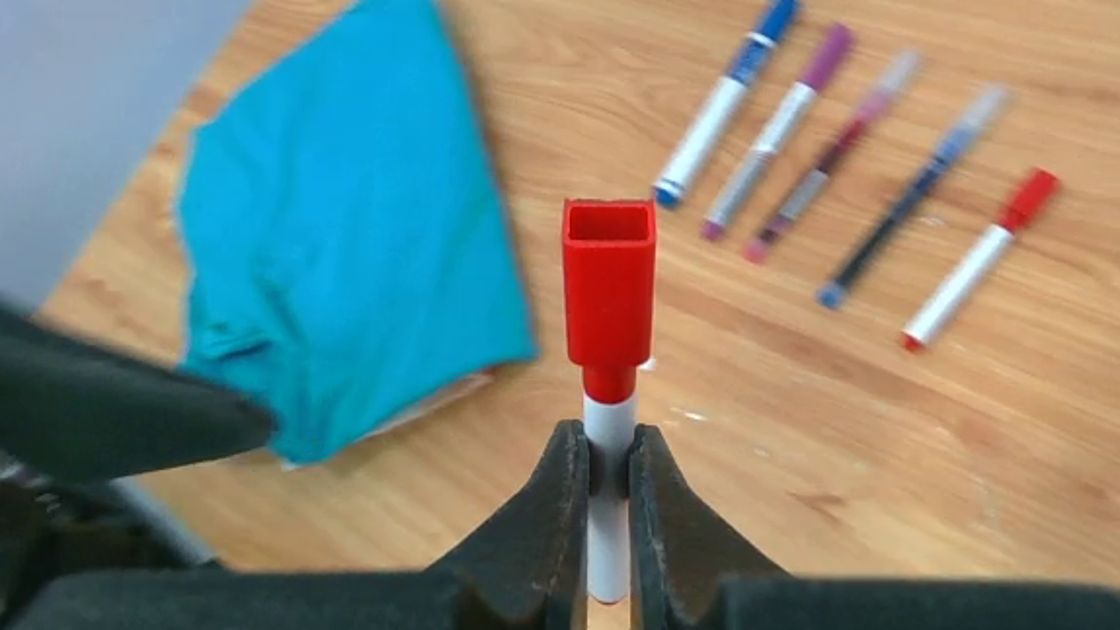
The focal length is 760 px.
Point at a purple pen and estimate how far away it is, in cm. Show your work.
Pixel: (840, 41)
Edges: (704, 237), (848, 29)
Apparent size = sqrt((848 - 704)^2 + (237 - 29)^2) = 253 px
True size: about 14.2 cm
Distance = focal length * true size / apparent size = 760 * 14.2 / 253 = 42.7 cm
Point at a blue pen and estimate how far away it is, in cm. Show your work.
Pixel: (978, 116)
Edges: (827, 305), (1002, 85)
Apparent size = sqrt((1002 - 827)^2 + (305 - 85)^2) = 281 px
True size: about 14.3 cm
Distance = focal length * true size / apparent size = 760 * 14.3 / 281 = 38.7 cm
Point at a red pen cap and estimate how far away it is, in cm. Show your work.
Pixel: (609, 236)
Edges: (566, 302), (652, 302)
Apparent size = 652 - 566 = 86 px
True size: about 1.3 cm
Distance = focal length * true size / apparent size = 760 * 1.3 / 86 = 11.5 cm
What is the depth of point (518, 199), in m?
0.467
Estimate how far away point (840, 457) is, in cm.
35.3
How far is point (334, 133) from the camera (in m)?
0.496
